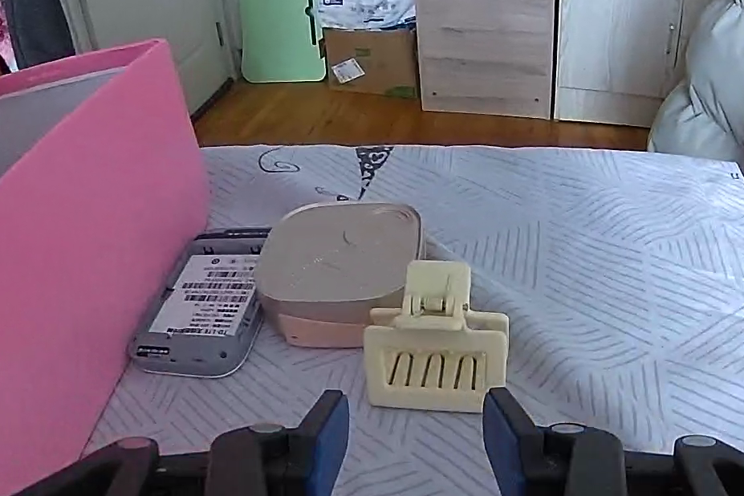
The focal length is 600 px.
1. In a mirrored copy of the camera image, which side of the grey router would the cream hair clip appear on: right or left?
left
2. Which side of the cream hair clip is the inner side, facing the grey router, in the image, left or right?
left
